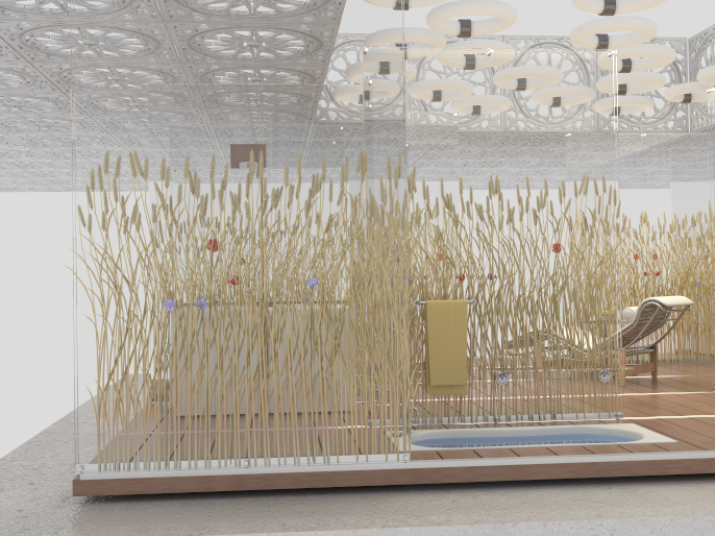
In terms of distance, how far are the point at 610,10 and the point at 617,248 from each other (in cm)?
186

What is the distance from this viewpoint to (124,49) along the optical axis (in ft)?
16.3

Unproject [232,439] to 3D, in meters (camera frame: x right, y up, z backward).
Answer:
(-0.67, -0.93, -5.00)

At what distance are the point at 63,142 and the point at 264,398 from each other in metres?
7.88

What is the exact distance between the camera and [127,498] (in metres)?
5.06

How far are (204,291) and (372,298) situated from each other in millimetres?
911

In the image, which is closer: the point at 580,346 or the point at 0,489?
the point at 0,489

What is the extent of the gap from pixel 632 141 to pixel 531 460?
617 cm

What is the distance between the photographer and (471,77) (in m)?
6.41

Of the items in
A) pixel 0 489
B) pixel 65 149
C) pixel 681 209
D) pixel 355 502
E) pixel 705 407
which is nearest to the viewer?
pixel 355 502

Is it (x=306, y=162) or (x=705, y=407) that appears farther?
(x=705, y=407)

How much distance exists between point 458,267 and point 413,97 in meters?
1.21

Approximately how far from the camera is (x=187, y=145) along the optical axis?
4.99 meters

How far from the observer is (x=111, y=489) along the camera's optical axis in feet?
16.2

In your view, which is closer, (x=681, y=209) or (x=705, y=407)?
(x=705, y=407)

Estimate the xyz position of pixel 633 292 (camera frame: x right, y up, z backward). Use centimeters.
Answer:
(310, -28, -1038)

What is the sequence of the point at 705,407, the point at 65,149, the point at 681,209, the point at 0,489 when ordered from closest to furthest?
the point at 0,489, the point at 705,407, the point at 681,209, the point at 65,149

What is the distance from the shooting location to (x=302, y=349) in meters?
5.03

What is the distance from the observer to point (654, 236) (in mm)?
10408

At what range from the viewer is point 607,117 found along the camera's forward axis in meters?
6.50

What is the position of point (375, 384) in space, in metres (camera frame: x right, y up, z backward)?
(0.10, -0.64, -5.07)

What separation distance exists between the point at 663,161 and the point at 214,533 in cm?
775

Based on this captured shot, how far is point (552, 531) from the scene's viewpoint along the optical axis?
4465 mm
